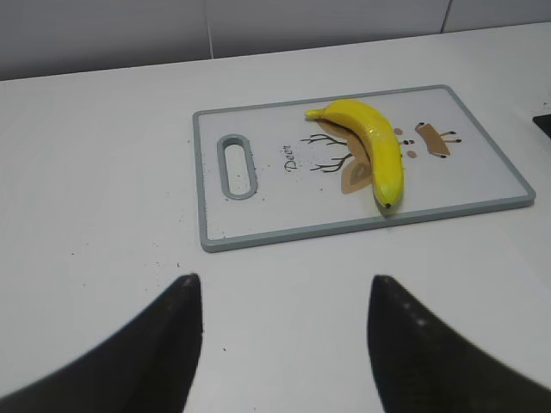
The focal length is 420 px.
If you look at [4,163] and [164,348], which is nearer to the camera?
[164,348]

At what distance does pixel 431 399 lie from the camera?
7.7cm

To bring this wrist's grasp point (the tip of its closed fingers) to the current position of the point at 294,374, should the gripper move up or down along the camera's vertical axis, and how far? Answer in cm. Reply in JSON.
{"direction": "down", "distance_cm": 11.4}

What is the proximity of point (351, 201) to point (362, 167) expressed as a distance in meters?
0.055

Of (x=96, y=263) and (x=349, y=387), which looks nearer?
(x=349, y=387)

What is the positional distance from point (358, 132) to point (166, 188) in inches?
9.28

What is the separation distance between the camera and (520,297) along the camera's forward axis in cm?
39.1

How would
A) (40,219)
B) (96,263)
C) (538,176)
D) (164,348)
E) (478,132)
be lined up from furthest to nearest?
(478,132), (538,176), (40,219), (96,263), (164,348)

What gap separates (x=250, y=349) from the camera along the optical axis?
356mm

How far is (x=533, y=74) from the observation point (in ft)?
2.084

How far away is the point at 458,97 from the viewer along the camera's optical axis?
594 millimetres

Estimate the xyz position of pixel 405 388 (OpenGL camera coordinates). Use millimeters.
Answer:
(27, -42, -91)

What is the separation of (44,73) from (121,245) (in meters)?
0.398

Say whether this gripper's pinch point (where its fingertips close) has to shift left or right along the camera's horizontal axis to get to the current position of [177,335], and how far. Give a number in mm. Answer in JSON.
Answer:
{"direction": "left", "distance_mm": 25}

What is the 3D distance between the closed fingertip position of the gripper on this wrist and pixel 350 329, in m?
0.270

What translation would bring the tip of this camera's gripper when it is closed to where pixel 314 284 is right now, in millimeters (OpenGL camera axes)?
(32, -53, -278)

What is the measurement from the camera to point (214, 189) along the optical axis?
0.473 meters

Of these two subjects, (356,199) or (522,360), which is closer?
(522,360)

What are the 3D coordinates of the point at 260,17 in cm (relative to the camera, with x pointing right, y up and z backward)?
(-2.8, 27.5, -66.3)

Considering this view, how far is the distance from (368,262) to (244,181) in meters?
0.164

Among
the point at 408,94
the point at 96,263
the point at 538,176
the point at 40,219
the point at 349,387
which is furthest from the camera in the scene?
the point at 408,94

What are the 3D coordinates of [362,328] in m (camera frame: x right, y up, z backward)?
(0.074, -0.117, -0.370)

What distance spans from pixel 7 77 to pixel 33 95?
112mm

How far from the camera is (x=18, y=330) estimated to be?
1.202ft

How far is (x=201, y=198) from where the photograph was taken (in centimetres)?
46.5

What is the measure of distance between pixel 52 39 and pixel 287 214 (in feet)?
1.522

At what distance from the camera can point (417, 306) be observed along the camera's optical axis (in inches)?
3.88
